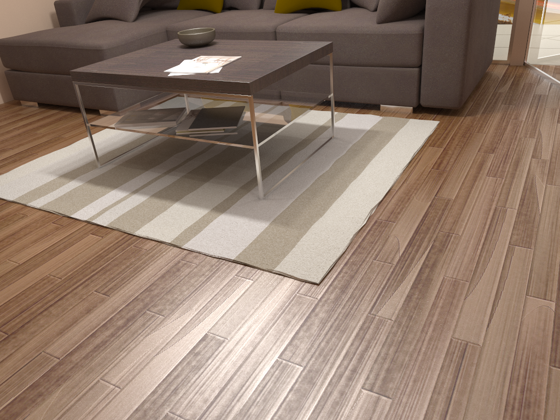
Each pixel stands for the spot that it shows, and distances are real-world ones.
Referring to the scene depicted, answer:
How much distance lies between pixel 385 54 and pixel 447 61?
0.38 meters

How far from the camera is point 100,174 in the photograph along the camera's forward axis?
270 centimetres

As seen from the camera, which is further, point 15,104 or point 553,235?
point 15,104

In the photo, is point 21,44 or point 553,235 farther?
point 21,44

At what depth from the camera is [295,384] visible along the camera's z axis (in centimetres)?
133

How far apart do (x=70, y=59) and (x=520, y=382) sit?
3521 mm

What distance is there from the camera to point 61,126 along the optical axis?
11.7 feet

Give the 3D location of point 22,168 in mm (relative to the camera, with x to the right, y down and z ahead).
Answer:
(-1524, -248, 2873)

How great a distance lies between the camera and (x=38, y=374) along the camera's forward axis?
143 cm

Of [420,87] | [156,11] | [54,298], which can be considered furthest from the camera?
[156,11]

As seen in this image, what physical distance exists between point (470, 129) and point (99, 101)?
8.57 ft

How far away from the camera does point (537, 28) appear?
3759mm

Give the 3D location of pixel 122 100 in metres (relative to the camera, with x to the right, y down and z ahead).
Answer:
(-1.17, -0.81, 3.59)

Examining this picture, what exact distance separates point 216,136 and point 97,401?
1328mm

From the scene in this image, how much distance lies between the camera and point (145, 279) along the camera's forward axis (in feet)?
5.94

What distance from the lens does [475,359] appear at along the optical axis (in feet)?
4.44

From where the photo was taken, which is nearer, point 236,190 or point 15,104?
point 236,190

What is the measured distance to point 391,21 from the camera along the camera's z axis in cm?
307

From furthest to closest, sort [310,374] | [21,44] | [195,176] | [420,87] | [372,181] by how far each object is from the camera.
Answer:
[21,44] → [420,87] → [195,176] → [372,181] → [310,374]

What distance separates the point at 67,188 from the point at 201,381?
1.63 meters

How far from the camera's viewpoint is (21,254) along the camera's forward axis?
2.04m

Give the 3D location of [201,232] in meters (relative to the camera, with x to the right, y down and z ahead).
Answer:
(-0.33, 0.09, 2.07)

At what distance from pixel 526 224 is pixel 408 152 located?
2.74 ft
